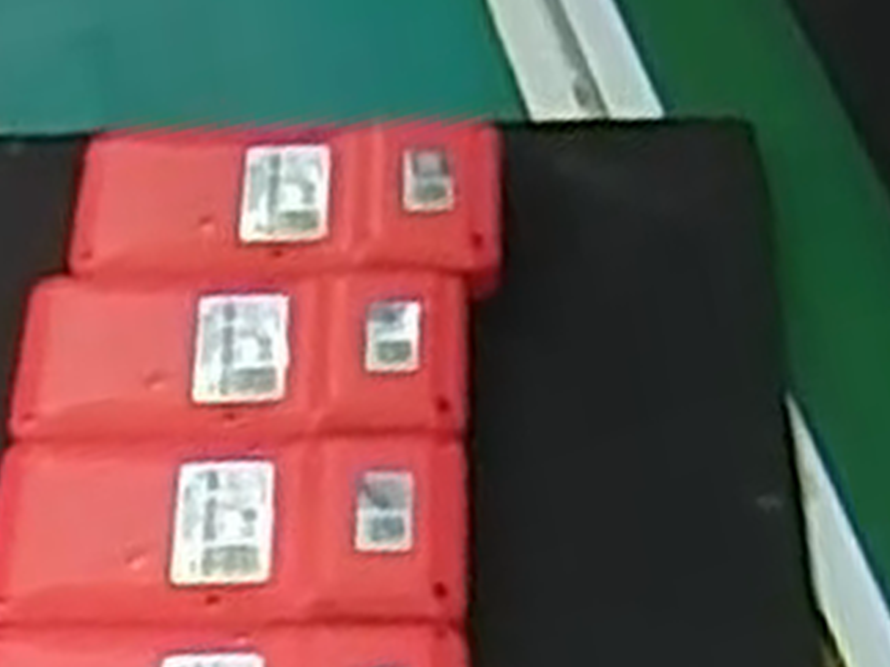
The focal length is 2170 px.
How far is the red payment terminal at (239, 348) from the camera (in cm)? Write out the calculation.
Edges: (16, 359), (470, 356)
Real size ≈ 12.3 cm
Size in the image = √((470 − 16)² + (359 − 356)²) = 454 px
Distance from the camera = focal length × real size / size in the image = 2170 × 12.3 / 454 = 58.8 cm
